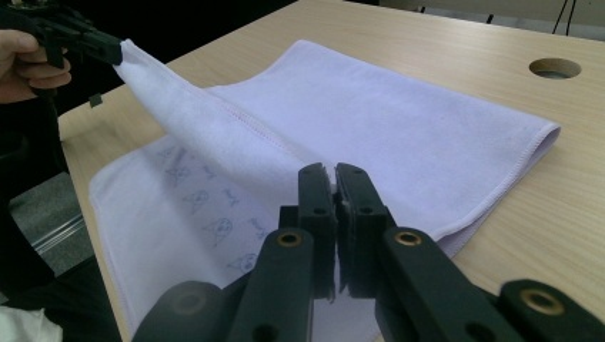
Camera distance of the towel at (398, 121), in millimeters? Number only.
358

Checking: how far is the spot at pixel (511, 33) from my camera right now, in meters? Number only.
0.45

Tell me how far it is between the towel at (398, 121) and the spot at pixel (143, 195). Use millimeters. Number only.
304

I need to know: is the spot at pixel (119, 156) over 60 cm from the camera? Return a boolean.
false

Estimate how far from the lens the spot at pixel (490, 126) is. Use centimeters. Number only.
32

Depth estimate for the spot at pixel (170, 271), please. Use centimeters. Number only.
27

